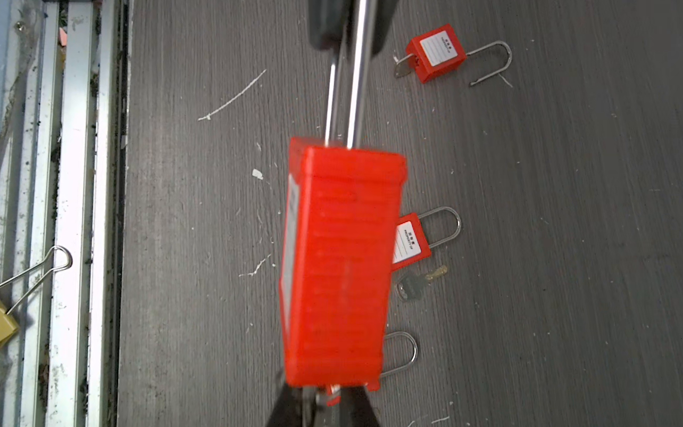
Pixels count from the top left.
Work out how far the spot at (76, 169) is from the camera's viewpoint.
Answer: about 30.2 centimeters
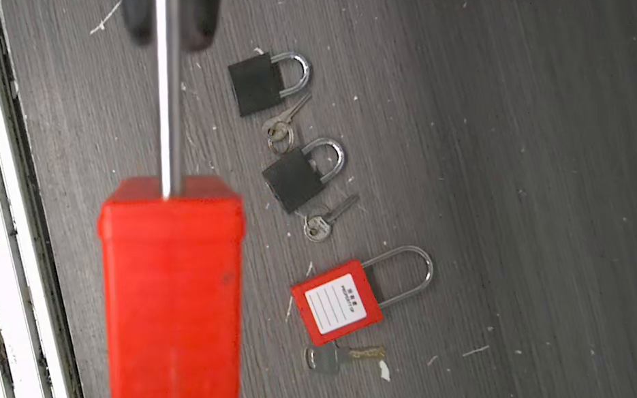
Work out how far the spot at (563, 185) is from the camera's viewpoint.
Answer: about 35.5 centimeters
